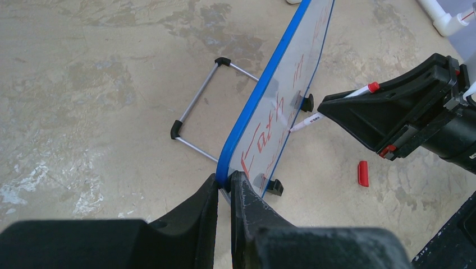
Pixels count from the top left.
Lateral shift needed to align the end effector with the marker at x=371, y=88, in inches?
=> right: 5.6 in
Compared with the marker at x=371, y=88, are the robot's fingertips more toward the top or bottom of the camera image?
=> bottom
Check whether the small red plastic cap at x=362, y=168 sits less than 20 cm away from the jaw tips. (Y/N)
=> N
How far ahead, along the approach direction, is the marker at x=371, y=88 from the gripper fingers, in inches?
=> 4.8 in
